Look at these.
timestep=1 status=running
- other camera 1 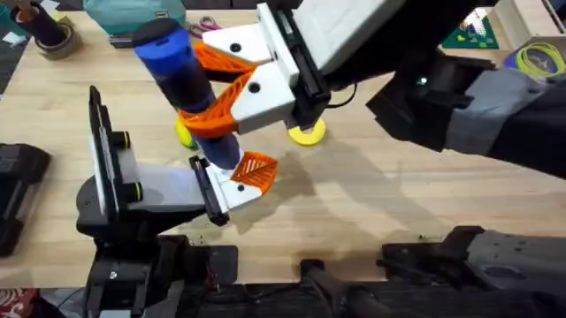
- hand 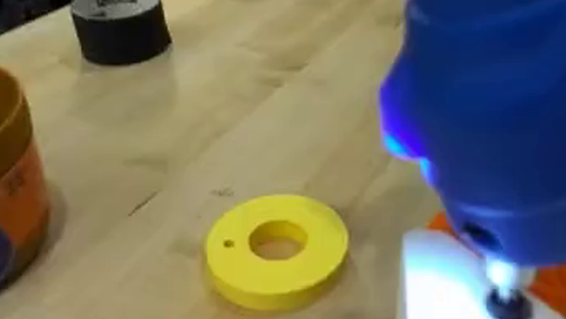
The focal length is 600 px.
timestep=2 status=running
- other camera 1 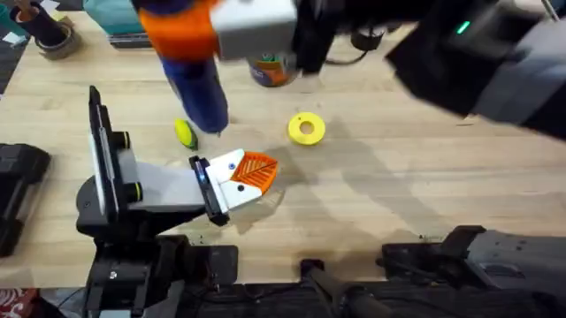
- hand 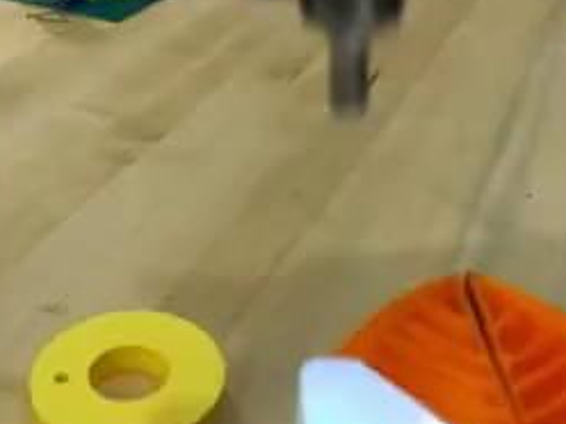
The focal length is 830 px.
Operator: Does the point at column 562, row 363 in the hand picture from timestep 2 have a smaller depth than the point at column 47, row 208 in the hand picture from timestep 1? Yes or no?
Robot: yes
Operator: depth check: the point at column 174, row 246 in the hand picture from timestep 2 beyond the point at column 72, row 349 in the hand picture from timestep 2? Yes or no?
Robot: yes
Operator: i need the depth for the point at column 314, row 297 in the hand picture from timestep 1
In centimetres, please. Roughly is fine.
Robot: 36 centimetres
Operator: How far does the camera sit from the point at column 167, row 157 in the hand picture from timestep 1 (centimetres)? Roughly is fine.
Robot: 49 centimetres
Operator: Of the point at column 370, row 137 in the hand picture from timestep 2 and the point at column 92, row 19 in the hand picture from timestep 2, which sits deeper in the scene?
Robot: the point at column 92, row 19 in the hand picture from timestep 2
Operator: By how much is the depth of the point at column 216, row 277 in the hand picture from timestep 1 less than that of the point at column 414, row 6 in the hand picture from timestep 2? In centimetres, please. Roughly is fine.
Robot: 48 centimetres
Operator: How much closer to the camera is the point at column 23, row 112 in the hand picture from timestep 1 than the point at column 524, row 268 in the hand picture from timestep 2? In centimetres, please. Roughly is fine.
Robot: 11 centimetres
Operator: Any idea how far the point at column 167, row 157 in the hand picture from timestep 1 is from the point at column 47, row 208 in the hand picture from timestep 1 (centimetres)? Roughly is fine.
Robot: 10 centimetres
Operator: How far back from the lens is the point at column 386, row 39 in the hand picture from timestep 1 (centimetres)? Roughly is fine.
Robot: 64 centimetres
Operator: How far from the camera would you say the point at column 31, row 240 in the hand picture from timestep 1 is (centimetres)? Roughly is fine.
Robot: 40 centimetres
